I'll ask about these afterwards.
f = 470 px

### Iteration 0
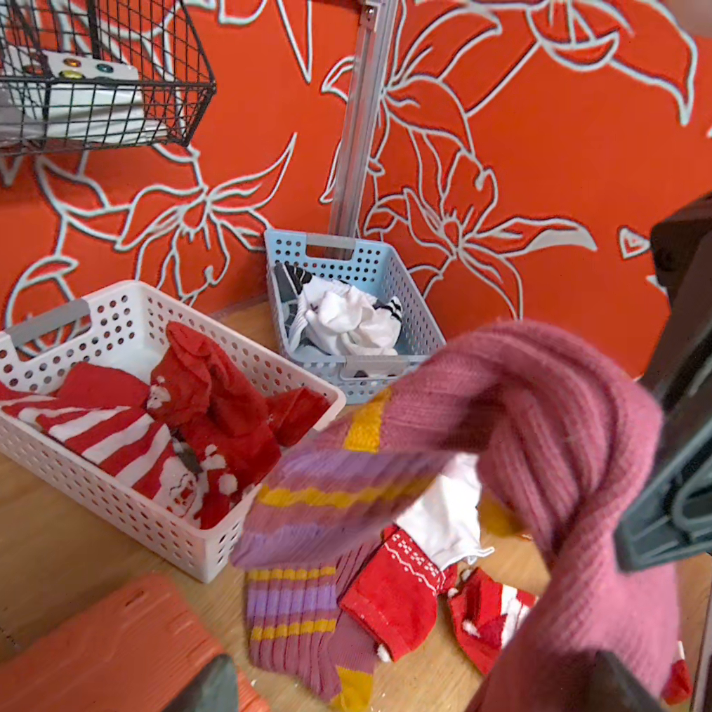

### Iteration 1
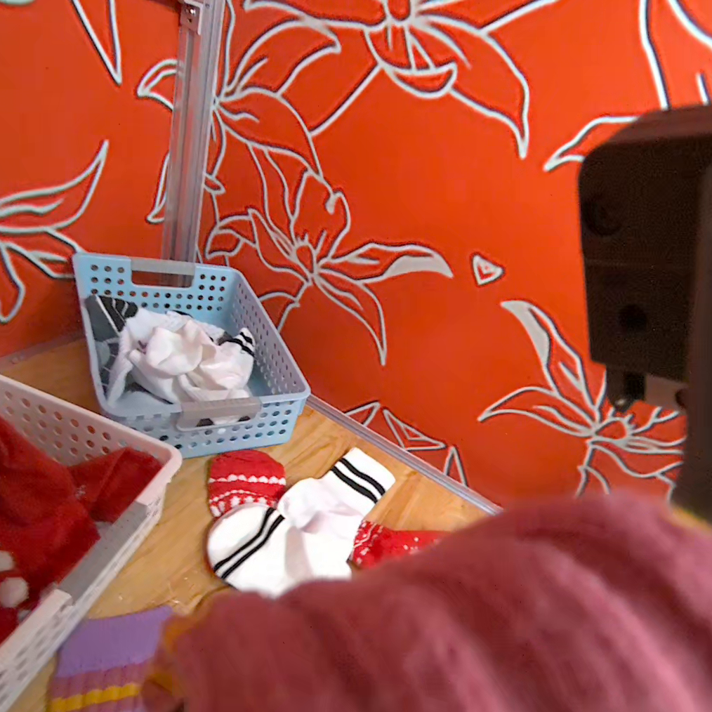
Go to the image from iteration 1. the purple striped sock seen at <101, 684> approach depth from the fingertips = 6.2 inches
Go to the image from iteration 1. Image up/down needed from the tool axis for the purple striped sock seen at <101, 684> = Down
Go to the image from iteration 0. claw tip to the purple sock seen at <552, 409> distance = 2.2 inches
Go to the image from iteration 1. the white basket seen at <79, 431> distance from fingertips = 17.6 inches
